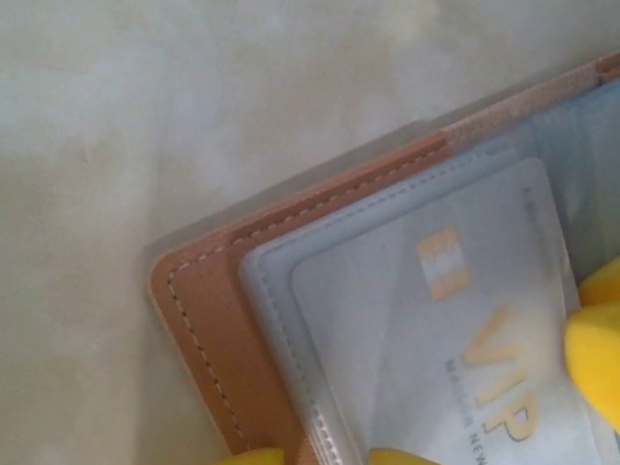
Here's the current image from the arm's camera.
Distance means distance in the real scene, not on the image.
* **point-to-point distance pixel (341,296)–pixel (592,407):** 6cm
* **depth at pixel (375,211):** 9cm
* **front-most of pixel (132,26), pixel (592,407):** pixel (132,26)
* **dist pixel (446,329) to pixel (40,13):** 8cm
